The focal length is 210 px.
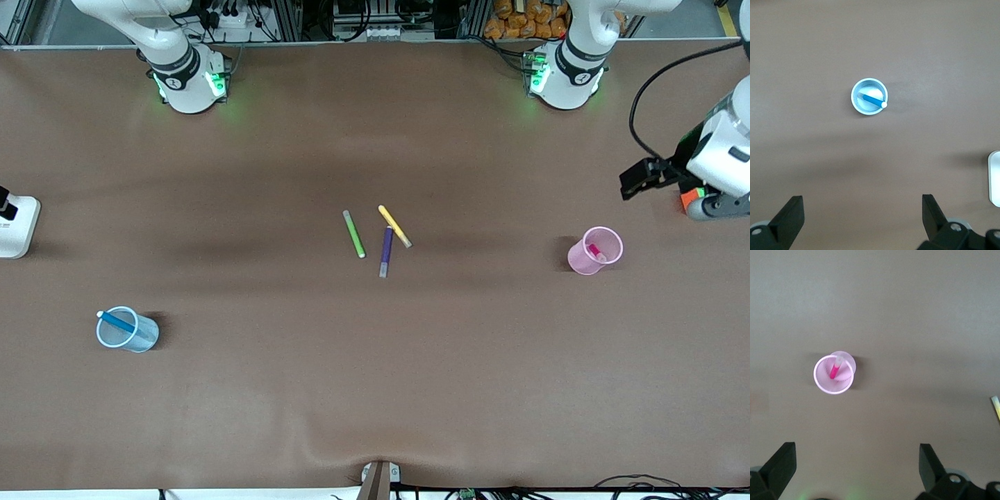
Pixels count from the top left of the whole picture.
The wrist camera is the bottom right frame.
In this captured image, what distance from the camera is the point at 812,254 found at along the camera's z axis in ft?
1.632

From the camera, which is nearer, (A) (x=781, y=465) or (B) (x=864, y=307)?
(A) (x=781, y=465)

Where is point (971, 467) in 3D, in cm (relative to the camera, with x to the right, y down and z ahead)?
(29.3, 28.1, 63.8)

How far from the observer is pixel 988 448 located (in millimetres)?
623

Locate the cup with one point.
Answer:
(821, 383)

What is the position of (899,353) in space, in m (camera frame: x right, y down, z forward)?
(0.065, -0.055, 0.555)

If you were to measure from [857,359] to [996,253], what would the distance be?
0.418 meters

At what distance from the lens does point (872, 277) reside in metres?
0.511

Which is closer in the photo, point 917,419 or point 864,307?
point 864,307

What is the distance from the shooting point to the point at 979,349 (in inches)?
21.83

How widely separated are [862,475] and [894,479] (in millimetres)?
101

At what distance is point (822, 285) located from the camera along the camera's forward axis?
0.514 meters

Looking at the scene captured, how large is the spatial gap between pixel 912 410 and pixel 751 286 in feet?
1.726

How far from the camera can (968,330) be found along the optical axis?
1.778 ft

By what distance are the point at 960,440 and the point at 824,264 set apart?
60.1 centimetres

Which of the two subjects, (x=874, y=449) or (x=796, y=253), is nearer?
(x=796, y=253)

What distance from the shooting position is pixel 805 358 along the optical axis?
0.557 metres

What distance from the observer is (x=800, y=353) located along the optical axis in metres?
0.554

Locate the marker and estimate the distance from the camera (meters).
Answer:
(835, 371), 0.508 meters
